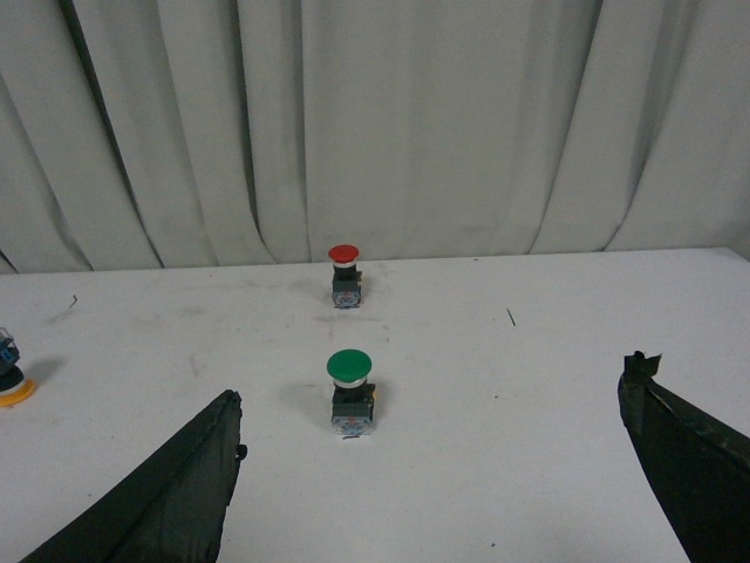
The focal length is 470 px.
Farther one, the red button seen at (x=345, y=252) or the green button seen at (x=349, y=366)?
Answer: red button
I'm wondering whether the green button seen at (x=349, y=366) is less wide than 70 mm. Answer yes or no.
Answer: yes
